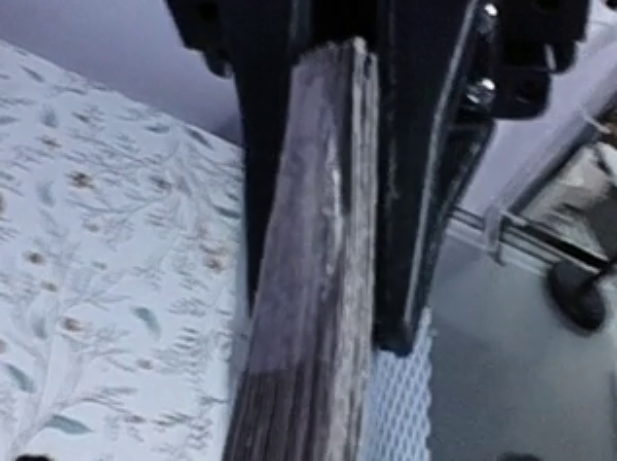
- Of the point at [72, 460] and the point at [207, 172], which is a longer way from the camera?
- It would be the point at [207, 172].
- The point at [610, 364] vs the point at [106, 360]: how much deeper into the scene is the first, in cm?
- 35.0 cm behind.
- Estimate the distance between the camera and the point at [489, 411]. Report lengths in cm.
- 58.8 cm.
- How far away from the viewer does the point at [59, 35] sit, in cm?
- About 64.7 cm from the camera.
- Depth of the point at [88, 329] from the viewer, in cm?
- The depth is 42.7 cm.
